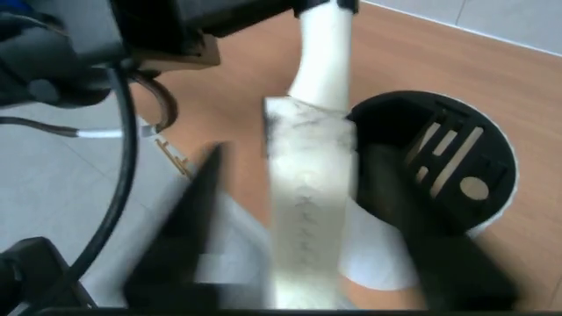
> How far are the black slotted insert at pixel column 448, row 154 and the surface at column 468, row 38 from each other? [mm] Use a full sentence.
Going straight from the black slotted insert at pixel column 448, row 154 to the surface at column 468, row 38 covers 534 millimeters.
> How far are the surface at column 274, row 50 and the surface at column 534, row 197 from each other? [mm] Use a full sentence.
Going straight from the surface at column 274, row 50 to the surface at column 534, row 197 covers 603 millimeters.
> How far are the surface at column 503, row 17 and the surface at column 518, row 48 from each other? [mm] Use a full sentence.
Going straight from the surface at column 503, row 17 to the surface at column 518, row 48 covers 70 millimeters.
> How far are the surface at column 255, row 203 and the surface at column 421, row 113 from each other? [mm] Use a full sentence.
Going straight from the surface at column 255, row 203 to the surface at column 421, row 113 covers 290 millimeters.
> Tell me if the black slotted insert at pixel column 448, row 154 is farther away than the surface at column 503, row 17. Answer yes or no.
No.
> How far is the surface at column 468, row 38 from where the picture was taken? [mm] Use a full sentence.
The range from the camera to the surface at column 468, row 38 is 619 millimeters.
> Please determine whether the surface at column 274, row 50 is closer to the camera than the surface at column 421, row 113. Answer yes or no.
No.
> How far away from the viewer does the surface at column 534, row 197 sit? [mm] Use a full sentence.
Measured from the camera, the surface at column 534, row 197 is 404 millimeters away.
